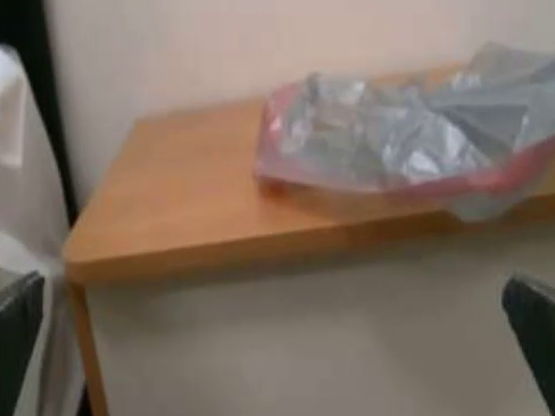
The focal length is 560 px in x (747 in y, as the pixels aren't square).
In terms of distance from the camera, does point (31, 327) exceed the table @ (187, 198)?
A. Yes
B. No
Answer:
B
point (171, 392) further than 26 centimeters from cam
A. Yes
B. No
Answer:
A
